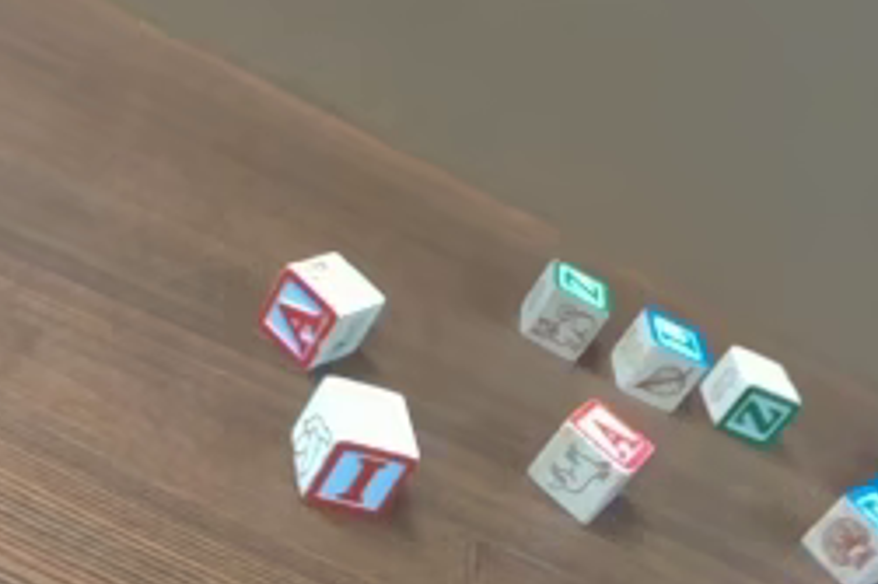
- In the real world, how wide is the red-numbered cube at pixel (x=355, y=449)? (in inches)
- Around 1.5 in.
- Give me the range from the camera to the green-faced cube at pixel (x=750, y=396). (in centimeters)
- Around 52.5 cm.
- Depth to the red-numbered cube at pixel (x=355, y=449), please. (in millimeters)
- Around 355 mm.
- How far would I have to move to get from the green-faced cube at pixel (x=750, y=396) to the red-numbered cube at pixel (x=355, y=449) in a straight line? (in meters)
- Around 0.252 m.
